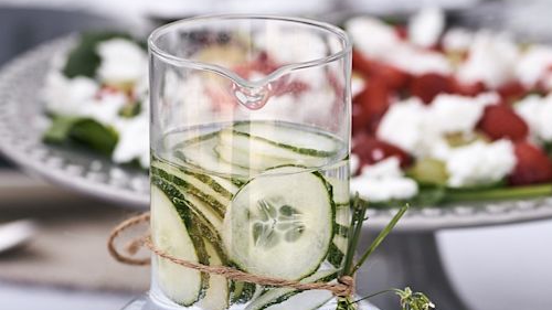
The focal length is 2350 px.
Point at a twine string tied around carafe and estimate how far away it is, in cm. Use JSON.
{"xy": [229, 273], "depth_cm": 87.2}
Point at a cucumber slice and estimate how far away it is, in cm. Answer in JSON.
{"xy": [177, 245], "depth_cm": 88.4}
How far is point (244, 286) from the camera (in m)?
0.881
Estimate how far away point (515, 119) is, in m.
1.172
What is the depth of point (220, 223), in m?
0.871
